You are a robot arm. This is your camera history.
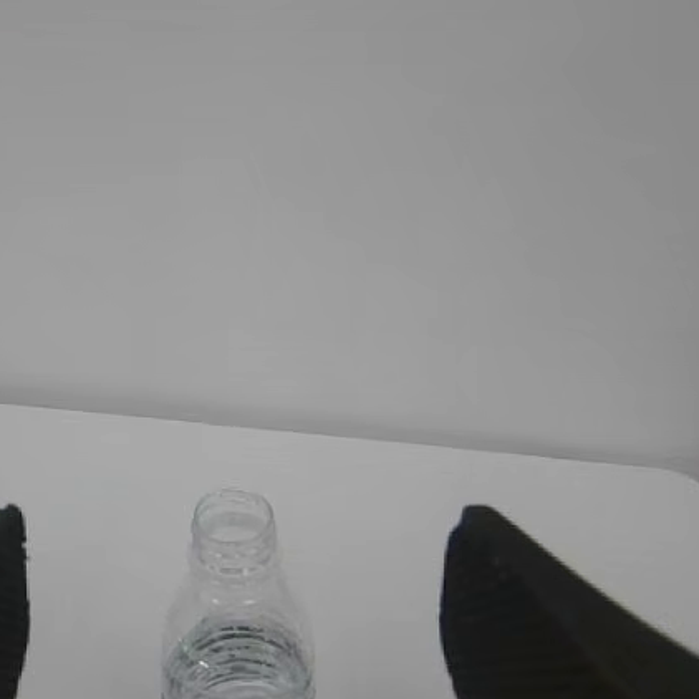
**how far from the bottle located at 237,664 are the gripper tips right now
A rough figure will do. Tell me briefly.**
20 centimetres, roughly.

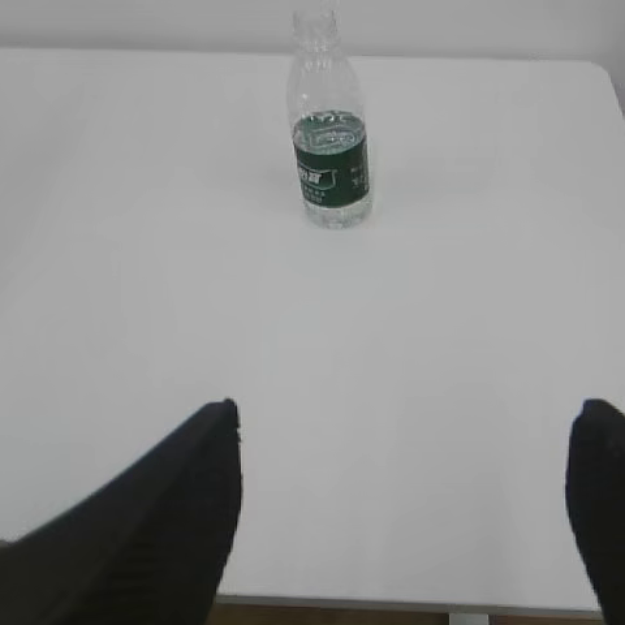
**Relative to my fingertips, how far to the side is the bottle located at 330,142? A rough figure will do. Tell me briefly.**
Probably 5 centimetres left.

